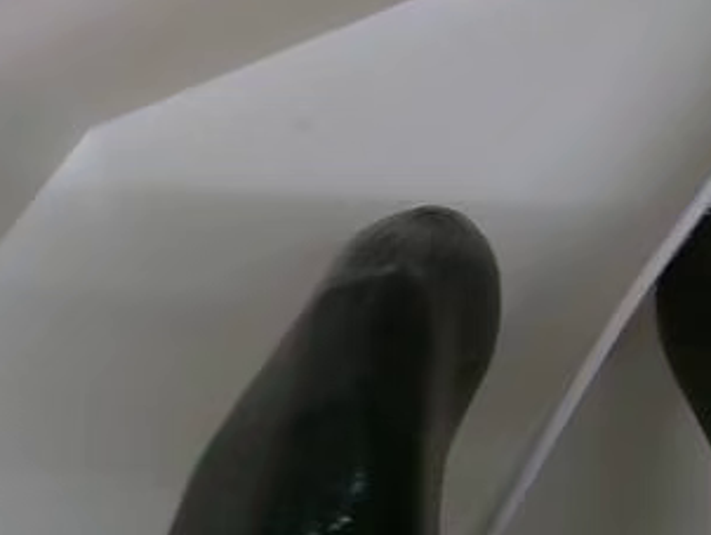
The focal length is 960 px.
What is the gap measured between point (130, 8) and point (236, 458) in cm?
6.4

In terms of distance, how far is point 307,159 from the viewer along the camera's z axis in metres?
0.124

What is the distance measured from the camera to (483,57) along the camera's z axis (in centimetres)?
12.2

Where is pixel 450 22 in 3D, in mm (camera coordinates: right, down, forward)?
(13, -32, 125)

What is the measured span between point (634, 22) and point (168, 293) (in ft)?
0.227

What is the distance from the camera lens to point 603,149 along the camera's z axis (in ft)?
0.381

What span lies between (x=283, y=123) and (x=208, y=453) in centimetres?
6.3

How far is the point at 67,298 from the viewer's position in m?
0.129

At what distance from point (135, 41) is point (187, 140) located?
0.016 metres

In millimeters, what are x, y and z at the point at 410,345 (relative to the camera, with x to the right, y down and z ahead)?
(4, 6, 72)

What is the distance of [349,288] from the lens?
7.7cm

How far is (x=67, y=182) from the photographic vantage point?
0.140 meters

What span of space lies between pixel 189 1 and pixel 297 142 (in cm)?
2.3

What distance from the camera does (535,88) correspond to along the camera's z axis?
0.120 metres

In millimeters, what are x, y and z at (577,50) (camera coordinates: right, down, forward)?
(29, -28, 120)

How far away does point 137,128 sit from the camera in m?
0.128

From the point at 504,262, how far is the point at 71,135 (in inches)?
2.28

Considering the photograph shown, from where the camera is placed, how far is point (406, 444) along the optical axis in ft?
0.217
